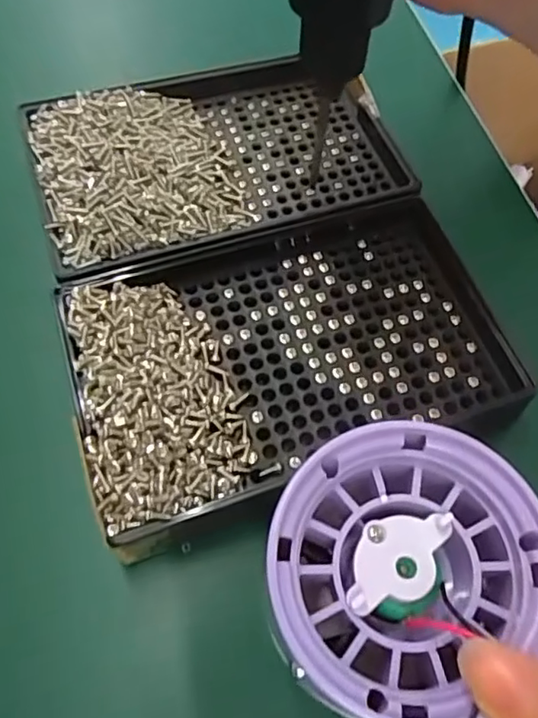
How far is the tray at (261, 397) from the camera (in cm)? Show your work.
Opposite edges: (79, 446), (480, 294)
True size ≈ 13.8 cm
Size in pixels = sqrt((480 - 79)^2 + (446 - 294)^2) = 429 px
Focal length ≈ 600 px
Distance = focal length * true size / size in pixels = 600 * 13.8 / 429 = 19.3 cm
